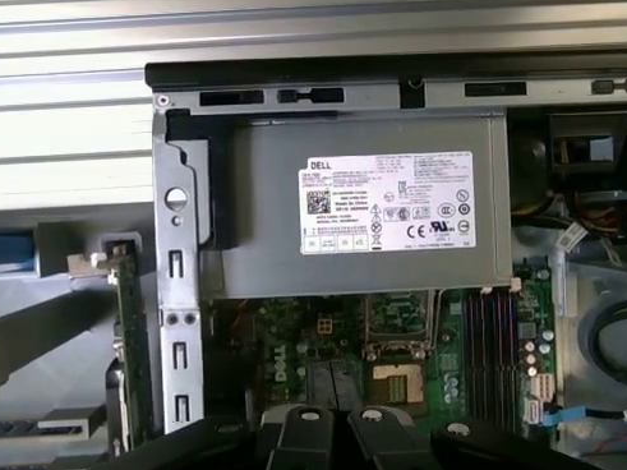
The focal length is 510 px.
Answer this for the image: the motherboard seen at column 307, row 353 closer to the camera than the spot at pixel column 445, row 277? no
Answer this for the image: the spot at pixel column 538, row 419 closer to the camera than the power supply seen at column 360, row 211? no
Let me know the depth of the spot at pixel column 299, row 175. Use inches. 8.8 in
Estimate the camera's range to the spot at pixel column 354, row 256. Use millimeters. 225 mm
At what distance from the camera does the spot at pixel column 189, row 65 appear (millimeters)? 207 mm
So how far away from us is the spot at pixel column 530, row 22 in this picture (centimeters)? 37.9 cm
